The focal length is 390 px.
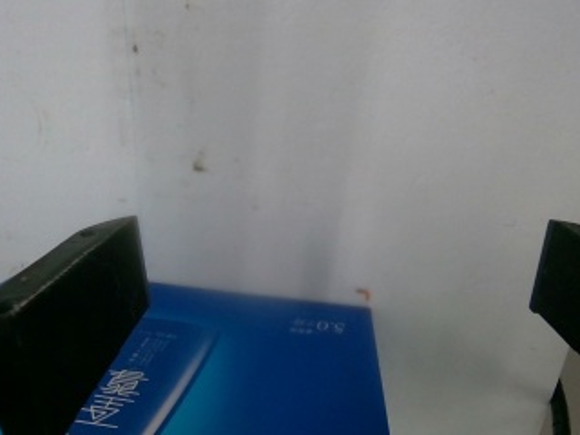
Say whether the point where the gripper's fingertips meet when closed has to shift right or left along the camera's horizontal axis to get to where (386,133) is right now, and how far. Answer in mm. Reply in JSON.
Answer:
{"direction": "right", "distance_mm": 44}

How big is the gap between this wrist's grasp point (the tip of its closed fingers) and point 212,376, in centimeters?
12.0

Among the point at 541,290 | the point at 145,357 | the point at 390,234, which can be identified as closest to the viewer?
the point at 541,290

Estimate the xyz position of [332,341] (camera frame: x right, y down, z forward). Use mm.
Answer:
(25, 72, 228)

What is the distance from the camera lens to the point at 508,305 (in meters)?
0.258

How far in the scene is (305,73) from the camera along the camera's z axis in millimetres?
223

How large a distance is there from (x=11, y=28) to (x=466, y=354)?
14.02 inches

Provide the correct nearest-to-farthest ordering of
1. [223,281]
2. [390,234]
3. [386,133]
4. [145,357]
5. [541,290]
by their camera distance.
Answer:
[541,290] → [145,357] → [386,133] → [390,234] → [223,281]

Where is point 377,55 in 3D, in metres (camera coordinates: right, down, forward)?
(0.049, -0.090, 0.216)

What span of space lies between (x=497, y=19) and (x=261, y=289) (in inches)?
8.36

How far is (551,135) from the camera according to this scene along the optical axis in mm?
221

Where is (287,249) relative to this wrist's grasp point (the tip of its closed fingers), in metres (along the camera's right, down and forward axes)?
(-0.014, 0.013, 0.146)

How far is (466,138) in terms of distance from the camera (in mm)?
226

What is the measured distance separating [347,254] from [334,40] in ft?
0.423

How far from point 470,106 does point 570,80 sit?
5.4cm

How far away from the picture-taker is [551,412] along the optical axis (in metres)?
0.283

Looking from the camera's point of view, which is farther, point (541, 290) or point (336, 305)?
point (336, 305)

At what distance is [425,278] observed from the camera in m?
0.257

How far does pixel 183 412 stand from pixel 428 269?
16.8 centimetres

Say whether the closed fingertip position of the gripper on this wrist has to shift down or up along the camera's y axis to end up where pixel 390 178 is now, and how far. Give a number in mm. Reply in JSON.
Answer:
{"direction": "up", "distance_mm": 31}

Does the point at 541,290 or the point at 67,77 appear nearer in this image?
the point at 541,290

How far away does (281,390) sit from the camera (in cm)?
19.0

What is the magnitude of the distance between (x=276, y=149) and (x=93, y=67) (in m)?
0.118

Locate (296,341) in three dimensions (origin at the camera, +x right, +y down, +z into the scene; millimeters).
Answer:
(4, 71, 226)

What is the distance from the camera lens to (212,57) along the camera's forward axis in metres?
0.225

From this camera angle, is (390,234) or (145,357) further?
(390,234)

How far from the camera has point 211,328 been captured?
23.2 cm
